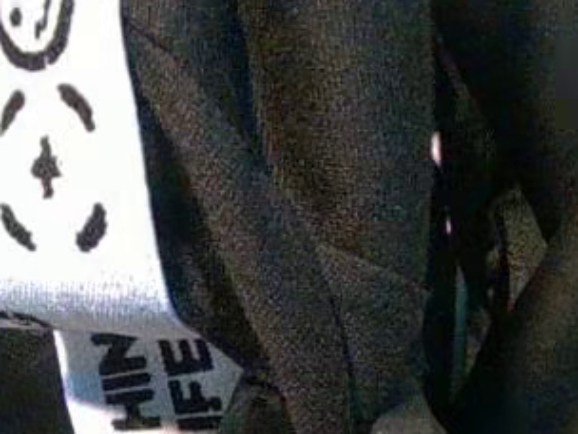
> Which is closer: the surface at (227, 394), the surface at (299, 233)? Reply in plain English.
That's the surface at (299, 233).
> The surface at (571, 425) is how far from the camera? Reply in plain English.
Close to 0.125 m.
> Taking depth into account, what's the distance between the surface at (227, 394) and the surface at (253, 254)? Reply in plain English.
0.035 m or so.
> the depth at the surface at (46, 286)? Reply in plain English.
Estimated at 0.098 m.
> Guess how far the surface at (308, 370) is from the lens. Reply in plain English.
0.076 m, roughly.
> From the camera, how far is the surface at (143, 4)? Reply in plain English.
The camera is 0.089 m from the surface at (143, 4).
